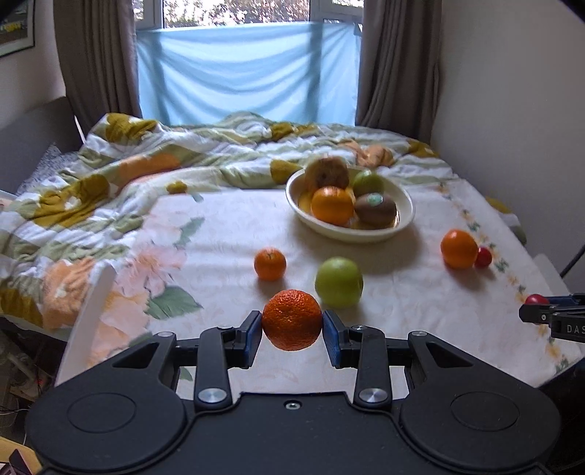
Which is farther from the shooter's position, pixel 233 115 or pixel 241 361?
pixel 233 115

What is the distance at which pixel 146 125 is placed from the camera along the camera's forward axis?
88.8cm

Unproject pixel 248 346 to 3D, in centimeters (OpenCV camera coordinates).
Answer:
(-1.8, 3.7, 10.6)

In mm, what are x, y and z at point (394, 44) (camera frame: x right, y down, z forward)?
(518, -1084, 1015)

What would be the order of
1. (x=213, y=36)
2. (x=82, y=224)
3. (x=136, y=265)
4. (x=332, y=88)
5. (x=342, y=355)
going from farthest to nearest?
(x=332, y=88)
(x=213, y=36)
(x=82, y=224)
(x=136, y=265)
(x=342, y=355)

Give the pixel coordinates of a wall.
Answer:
[512, 110]

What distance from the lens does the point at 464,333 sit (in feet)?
0.843

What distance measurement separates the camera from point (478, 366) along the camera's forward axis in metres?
0.066

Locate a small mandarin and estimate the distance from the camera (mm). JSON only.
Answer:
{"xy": [270, 264], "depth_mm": 297}

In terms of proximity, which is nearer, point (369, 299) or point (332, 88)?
point (369, 299)

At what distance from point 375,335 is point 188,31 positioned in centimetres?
168.2

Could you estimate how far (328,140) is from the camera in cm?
104.9

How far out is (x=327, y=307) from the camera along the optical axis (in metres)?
0.286

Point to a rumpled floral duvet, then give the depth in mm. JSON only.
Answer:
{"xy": [110, 190], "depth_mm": 786}

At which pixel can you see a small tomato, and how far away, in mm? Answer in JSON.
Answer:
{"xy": [483, 257], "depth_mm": 323}

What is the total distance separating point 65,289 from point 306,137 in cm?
105.7

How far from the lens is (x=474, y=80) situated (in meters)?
0.829

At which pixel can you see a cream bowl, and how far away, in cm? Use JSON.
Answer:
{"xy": [404, 216], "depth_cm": 37.8}

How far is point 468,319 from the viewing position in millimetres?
270

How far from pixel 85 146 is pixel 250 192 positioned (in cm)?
91.4

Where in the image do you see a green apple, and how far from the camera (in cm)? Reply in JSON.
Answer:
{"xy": [339, 281], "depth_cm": 26.2}

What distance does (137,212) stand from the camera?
2.251 feet

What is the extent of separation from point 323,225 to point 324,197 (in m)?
0.044
